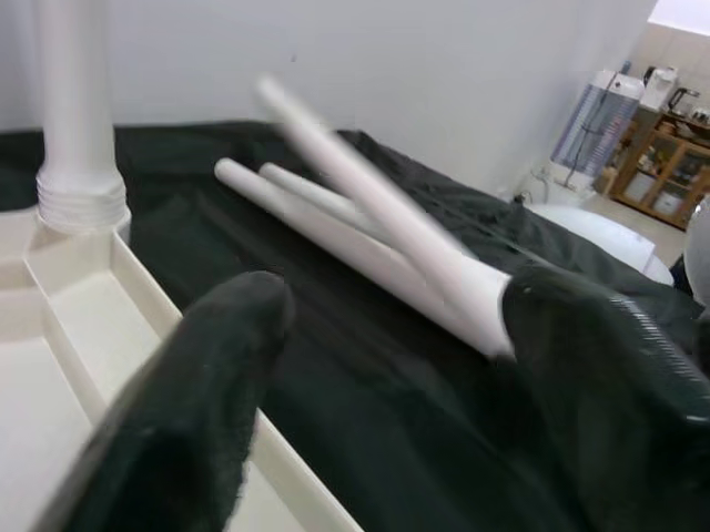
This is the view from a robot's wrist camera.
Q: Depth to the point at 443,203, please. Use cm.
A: The point at 443,203 sits about 62.4 cm away.
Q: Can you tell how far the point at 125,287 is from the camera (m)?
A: The camera is 0.290 m from the point at 125,287.
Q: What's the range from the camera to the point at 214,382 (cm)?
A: Depth: 6.2 cm.
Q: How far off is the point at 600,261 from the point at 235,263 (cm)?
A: They're about 48.9 cm apart.
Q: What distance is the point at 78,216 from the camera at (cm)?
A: 29.1 cm from the camera.
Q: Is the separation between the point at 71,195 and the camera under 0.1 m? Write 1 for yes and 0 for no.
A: 0
